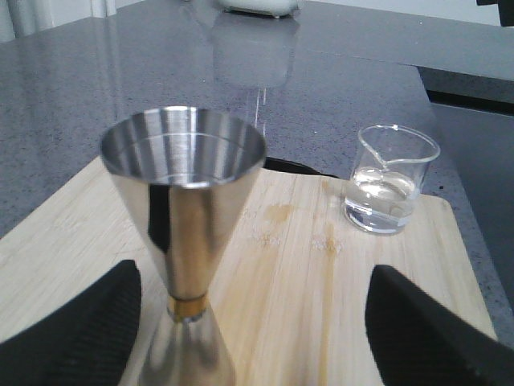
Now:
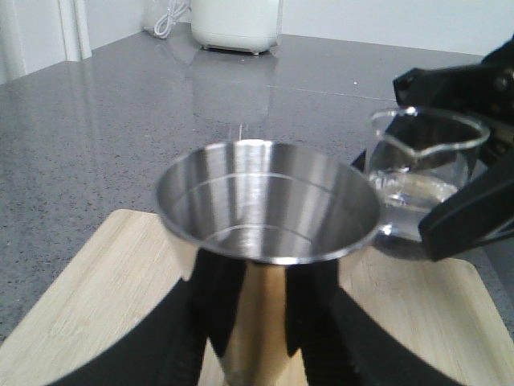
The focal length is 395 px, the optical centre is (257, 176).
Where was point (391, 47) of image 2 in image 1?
[419, 16]
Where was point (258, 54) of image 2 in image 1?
[279, 17]
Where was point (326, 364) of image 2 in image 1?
on the gripper
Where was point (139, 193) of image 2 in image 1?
hidden
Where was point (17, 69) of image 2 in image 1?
[45, 22]
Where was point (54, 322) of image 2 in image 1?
[57, 216]
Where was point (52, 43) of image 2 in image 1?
out of view
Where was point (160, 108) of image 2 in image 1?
[175, 62]
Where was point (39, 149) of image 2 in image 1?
[59, 89]
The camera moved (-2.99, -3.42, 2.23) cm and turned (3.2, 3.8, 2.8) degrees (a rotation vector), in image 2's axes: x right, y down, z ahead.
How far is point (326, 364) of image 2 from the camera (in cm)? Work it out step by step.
Match in image 1: it moves with the camera, so can't triangulate
Depth ≈ 8.3 cm
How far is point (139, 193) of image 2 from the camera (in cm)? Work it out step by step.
Match in image 1: hidden, so can't triangulate
Depth ≈ 37.5 cm
